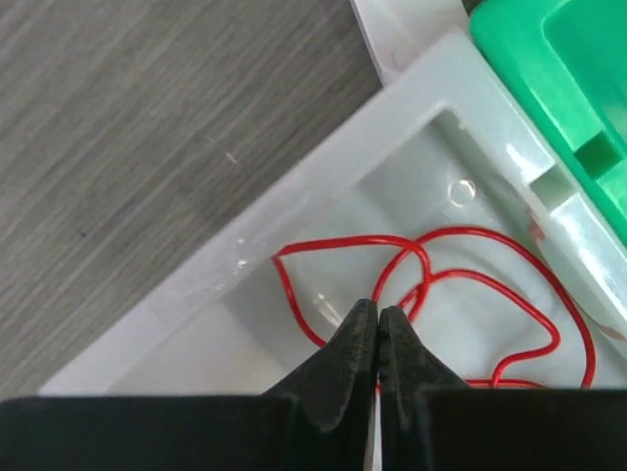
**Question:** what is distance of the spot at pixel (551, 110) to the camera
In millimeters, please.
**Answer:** around 92 mm

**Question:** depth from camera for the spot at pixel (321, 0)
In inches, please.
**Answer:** around 6.7 in

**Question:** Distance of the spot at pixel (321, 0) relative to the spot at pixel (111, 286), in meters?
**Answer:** around 0.126 m

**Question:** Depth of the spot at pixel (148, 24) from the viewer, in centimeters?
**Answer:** around 18.1 cm

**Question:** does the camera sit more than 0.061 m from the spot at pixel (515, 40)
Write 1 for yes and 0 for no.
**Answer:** 1

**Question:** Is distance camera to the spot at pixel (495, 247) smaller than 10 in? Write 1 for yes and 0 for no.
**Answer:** 1

